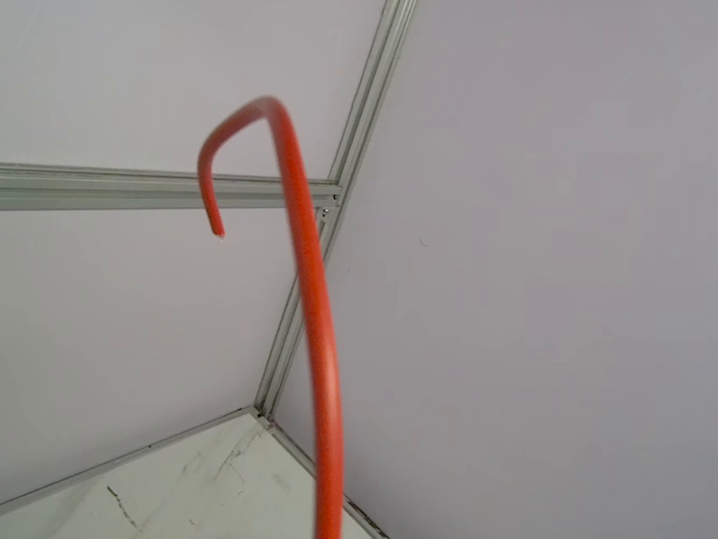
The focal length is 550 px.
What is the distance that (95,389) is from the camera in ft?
2.234

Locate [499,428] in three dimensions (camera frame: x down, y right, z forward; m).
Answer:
(0.202, 0.188, 0.760)

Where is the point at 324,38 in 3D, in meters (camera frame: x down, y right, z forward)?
(-0.278, -0.047, 0.709)

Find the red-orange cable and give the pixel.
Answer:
(328, 382)

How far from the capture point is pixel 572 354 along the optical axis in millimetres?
696

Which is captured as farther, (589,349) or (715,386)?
(589,349)

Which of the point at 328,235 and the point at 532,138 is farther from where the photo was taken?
the point at 328,235

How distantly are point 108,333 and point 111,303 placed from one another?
0.041 metres

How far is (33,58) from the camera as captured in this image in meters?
0.454

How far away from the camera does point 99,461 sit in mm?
747

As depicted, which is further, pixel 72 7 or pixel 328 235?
pixel 328 235

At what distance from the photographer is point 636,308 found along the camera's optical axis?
2.135 feet

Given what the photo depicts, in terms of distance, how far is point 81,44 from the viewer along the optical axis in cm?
47.9

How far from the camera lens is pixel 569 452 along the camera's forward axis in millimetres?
710

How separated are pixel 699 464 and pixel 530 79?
0.455 m

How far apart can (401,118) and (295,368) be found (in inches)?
17.23

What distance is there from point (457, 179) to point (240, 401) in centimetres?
51.5

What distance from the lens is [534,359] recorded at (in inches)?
28.56
